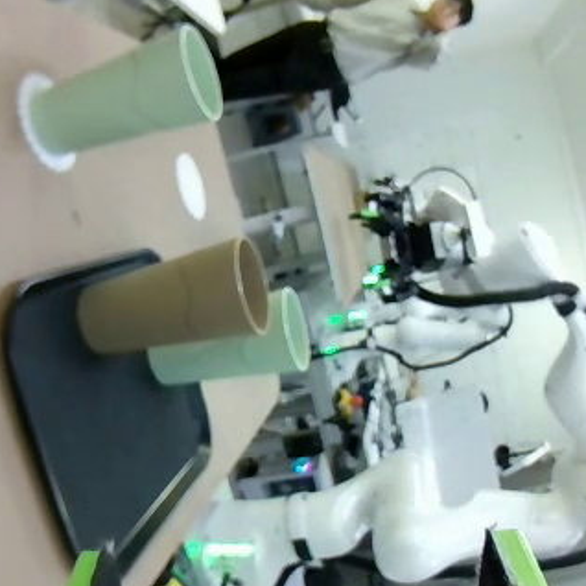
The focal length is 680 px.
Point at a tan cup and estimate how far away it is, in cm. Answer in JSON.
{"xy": [205, 295], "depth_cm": 54.6}
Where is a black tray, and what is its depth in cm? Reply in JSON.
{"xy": [118, 439], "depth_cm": 62.0}
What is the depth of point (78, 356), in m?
0.58
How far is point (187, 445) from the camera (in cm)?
76.4
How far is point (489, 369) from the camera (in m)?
4.59
